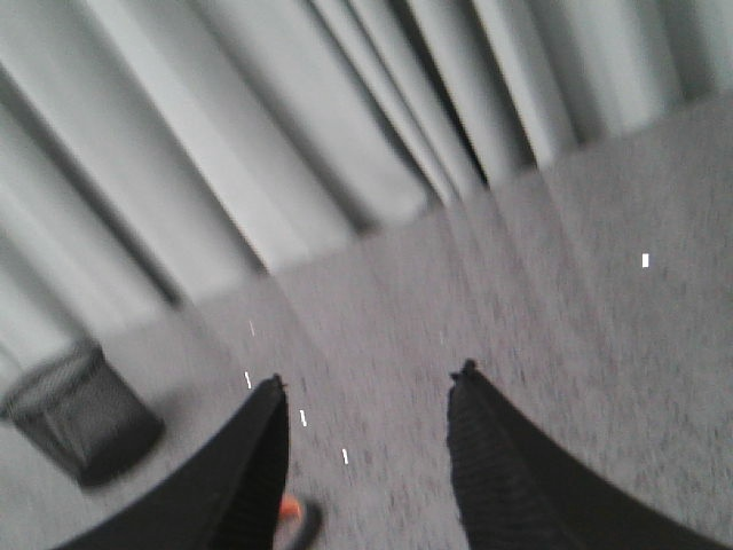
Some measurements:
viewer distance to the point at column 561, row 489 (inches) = 2.8
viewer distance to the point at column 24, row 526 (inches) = 18.5
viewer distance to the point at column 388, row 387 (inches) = 15.9
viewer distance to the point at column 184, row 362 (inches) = 23.7
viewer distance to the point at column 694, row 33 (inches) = 23.0
